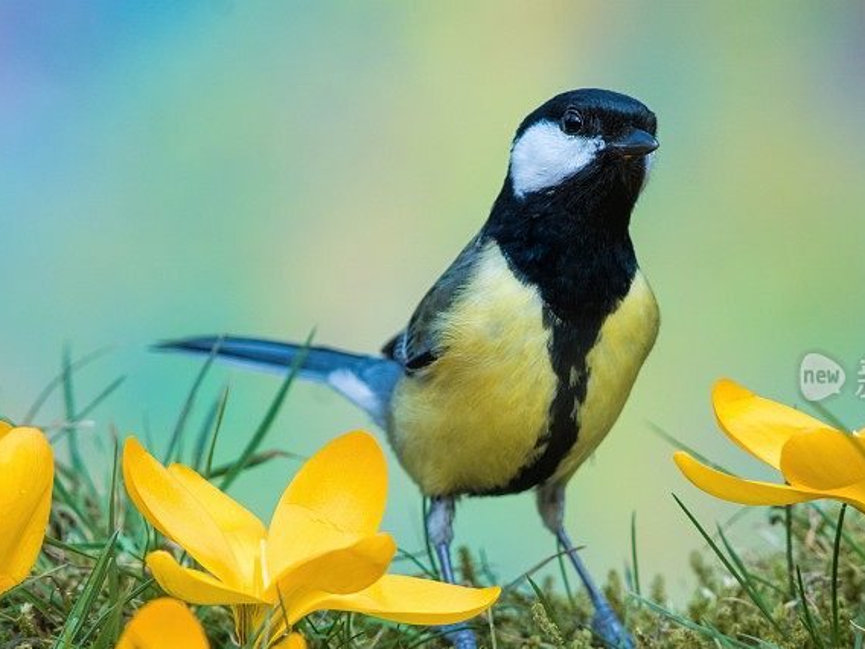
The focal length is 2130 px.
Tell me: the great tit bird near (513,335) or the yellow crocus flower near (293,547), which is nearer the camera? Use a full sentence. Of the yellow crocus flower near (293,547) and the great tit bird near (513,335), the one nearer the lens is the yellow crocus flower.
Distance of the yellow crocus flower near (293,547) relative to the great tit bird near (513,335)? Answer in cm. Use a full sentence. The segment joining the great tit bird near (513,335) and the yellow crocus flower near (293,547) has a length of 13.3 centimetres.
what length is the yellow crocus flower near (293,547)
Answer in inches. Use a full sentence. The overall length of the yellow crocus flower near (293,547) works out to 2.1 inches.
